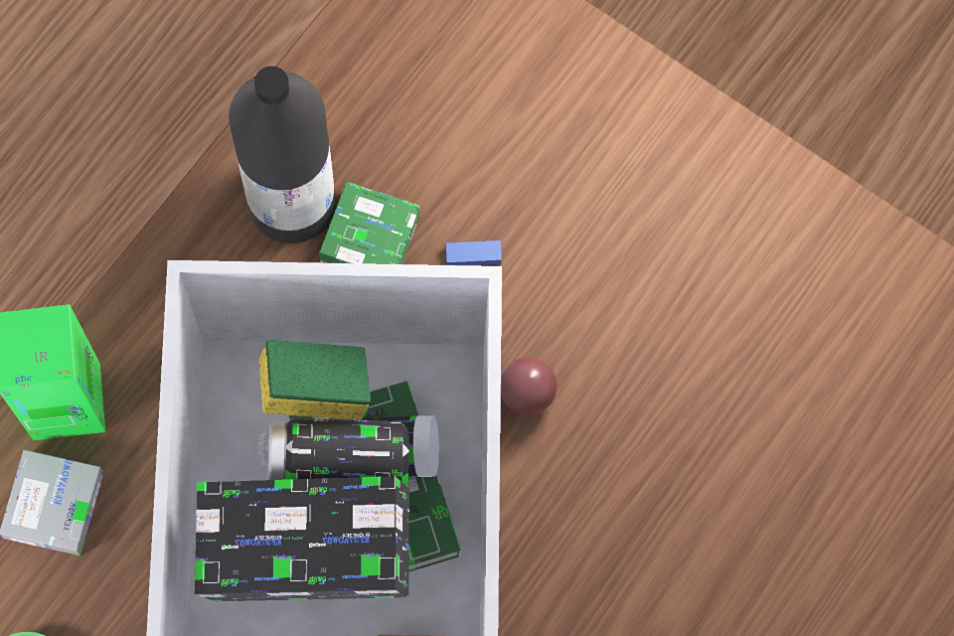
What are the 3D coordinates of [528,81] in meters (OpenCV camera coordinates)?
(0.053, -0.243, 2.297)

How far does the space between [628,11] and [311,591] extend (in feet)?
4.69

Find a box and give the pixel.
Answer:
(302, 539)

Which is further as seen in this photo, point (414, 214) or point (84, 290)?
point (84, 290)

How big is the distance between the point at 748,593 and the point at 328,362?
473 millimetres

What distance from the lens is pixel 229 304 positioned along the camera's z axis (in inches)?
82.31

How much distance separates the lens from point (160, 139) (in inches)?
120.31

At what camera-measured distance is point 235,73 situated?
3087 mm

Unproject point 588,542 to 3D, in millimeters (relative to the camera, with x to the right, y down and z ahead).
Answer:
(108, 217, 2159)

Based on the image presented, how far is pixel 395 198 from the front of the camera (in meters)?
2.23

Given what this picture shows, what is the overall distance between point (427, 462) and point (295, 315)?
7.57 inches

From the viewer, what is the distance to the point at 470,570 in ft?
7.04

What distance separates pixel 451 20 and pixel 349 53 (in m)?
0.11

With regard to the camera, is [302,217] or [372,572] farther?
[302,217]

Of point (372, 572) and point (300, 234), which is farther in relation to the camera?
point (300, 234)

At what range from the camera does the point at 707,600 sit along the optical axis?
2.14m

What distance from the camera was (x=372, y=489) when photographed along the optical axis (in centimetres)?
192.0

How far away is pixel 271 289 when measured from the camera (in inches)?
80.50
